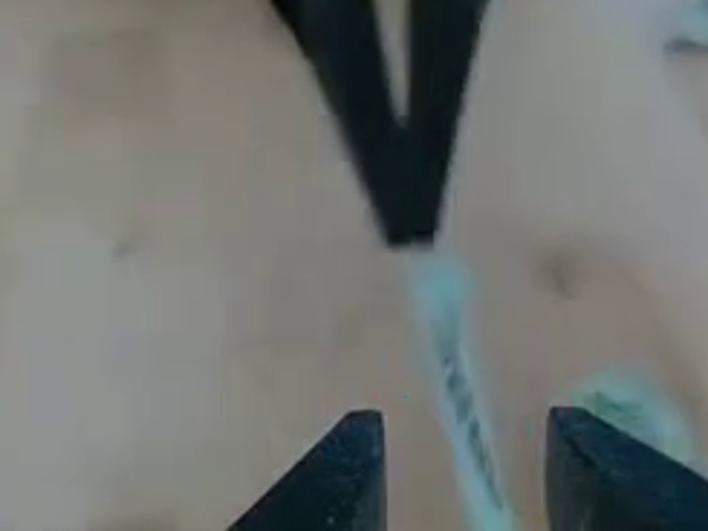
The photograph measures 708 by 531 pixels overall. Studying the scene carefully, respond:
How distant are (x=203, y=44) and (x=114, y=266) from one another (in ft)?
0.408

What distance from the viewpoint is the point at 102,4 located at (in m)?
0.393

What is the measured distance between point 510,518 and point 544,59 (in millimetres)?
205

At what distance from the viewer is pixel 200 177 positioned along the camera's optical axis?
12.34 inches

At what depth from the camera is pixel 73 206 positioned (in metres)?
0.302

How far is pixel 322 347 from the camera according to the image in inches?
10.26

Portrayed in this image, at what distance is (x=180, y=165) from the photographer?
0.317 metres

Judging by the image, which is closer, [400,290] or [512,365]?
[512,365]

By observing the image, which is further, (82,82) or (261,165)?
(82,82)

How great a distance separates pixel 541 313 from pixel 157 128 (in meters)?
0.151

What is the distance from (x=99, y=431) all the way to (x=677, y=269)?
0.569 ft

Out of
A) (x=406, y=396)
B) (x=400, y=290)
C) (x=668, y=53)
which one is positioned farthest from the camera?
(x=668, y=53)

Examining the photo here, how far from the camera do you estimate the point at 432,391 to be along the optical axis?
0.250 meters

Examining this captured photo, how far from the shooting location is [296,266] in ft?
0.929

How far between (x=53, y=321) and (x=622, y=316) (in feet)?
0.535

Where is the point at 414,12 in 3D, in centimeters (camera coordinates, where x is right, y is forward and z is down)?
(1.0, 15.1, -4.1)

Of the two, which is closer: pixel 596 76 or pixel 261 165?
pixel 261 165

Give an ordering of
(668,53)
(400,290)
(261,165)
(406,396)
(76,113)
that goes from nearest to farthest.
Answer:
(406,396) < (400,290) < (261,165) < (76,113) < (668,53)

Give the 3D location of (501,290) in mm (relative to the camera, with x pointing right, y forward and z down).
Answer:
(44, 276, 7)

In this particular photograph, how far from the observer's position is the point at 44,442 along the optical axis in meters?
0.238

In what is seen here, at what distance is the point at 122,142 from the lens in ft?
1.069

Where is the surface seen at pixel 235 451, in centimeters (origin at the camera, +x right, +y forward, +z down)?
(-3.0, 23.6, 4.7)

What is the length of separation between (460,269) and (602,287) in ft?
0.139
